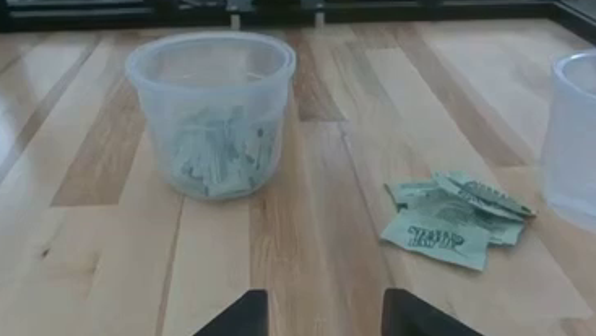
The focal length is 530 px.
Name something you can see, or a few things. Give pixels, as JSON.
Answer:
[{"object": "clear plastic cup", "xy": [153, 78]}]

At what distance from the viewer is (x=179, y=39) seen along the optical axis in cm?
36.1

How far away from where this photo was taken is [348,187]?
37.1 cm

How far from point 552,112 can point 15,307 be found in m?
0.327

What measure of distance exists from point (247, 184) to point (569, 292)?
0.200 meters

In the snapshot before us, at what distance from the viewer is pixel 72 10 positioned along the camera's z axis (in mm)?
705

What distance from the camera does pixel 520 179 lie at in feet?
1.257

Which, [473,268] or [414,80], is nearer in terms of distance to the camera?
[473,268]

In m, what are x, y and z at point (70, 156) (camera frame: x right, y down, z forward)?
(-0.177, -0.009, 0.403)

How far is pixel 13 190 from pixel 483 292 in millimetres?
315

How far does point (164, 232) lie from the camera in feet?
1.055

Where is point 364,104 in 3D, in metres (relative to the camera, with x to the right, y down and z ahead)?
(0.060, -0.057, 0.491)

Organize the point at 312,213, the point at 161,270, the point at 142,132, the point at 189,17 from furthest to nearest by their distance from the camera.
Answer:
the point at 189,17, the point at 142,132, the point at 312,213, the point at 161,270

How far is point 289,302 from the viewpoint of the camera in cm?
27.3

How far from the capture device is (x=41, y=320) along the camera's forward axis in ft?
0.843

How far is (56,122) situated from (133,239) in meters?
0.195

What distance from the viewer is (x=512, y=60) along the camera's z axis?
597 millimetres

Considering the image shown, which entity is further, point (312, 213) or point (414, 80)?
point (414, 80)
